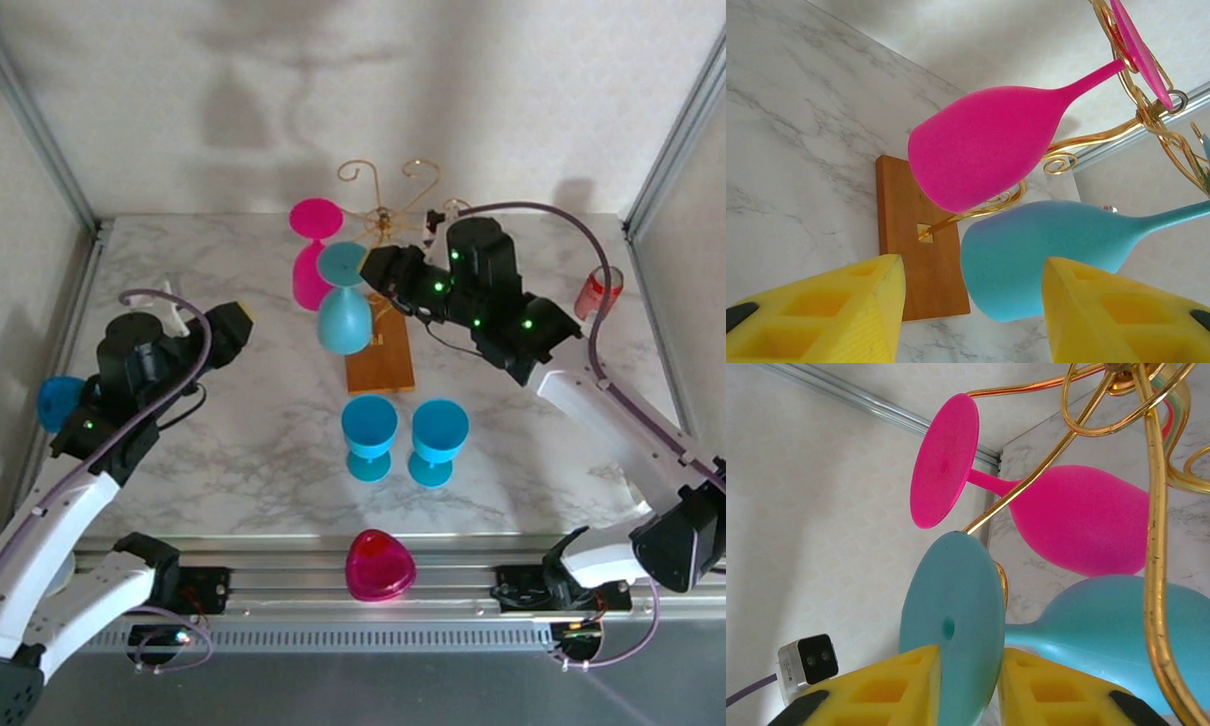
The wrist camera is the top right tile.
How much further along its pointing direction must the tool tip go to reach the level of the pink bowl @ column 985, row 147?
13.5cm ahead.
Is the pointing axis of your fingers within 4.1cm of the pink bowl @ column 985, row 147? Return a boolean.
True
